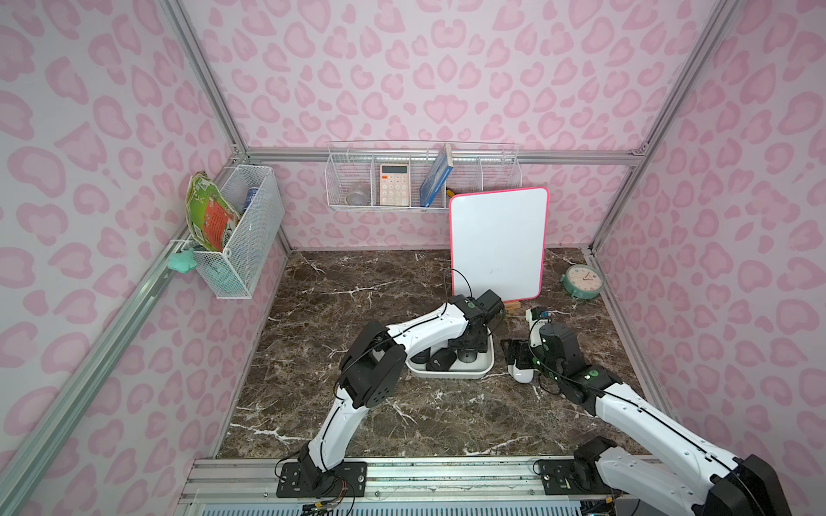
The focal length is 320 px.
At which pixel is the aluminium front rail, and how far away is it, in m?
(256, 480), 0.766 m
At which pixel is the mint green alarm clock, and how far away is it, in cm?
(581, 282), 109.0 cm
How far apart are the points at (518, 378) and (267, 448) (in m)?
0.68
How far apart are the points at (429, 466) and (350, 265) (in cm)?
70.3
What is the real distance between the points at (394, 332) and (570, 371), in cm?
35.4
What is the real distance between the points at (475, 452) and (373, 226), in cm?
80.7
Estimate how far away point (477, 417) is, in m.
0.84
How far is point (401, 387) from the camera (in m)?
0.89
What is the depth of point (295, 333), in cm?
100.6
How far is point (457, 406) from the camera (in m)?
0.86
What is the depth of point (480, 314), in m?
0.69
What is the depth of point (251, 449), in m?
0.80
